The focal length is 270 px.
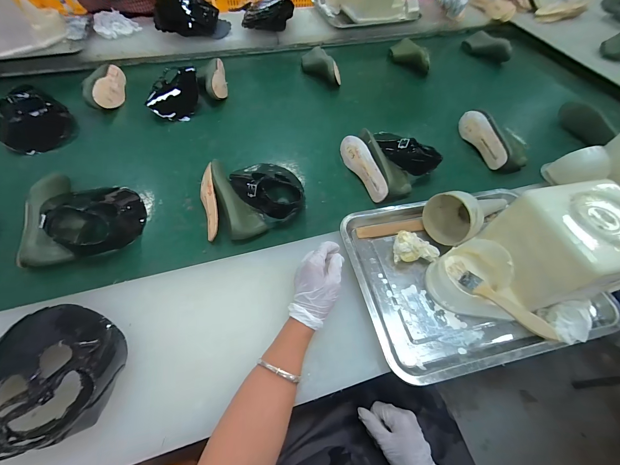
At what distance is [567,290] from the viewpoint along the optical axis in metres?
0.338

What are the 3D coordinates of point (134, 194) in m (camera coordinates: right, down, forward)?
(-0.389, -0.085, 0.597)

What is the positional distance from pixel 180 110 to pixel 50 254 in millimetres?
478

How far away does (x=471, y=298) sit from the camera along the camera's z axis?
15.03 inches

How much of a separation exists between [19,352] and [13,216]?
0.328 metres

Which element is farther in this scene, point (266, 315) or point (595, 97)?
point (595, 97)

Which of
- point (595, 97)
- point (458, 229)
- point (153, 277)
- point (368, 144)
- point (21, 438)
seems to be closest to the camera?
point (21, 438)

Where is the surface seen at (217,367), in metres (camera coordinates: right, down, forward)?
(-0.127, 0.186, 0.371)

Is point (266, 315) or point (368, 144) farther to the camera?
point (368, 144)

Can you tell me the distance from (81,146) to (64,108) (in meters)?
0.134

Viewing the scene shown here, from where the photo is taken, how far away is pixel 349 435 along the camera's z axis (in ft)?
1.408

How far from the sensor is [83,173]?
2.038ft

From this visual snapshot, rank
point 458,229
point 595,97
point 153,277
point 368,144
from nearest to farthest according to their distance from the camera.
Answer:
point 153,277 < point 458,229 < point 368,144 < point 595,97

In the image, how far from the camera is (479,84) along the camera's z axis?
3.605 ft

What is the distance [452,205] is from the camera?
1.652 ft

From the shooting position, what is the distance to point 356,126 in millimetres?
743

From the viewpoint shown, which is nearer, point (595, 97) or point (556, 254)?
point (556, 254)

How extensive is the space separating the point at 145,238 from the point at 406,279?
50.8 centimetres

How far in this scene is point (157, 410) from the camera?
0.342m

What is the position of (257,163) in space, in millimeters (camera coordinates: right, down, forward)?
(-131, -174, 677)

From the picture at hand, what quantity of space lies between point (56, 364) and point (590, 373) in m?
1.718

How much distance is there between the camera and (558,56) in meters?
1.064

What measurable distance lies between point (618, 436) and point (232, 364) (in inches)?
55.33
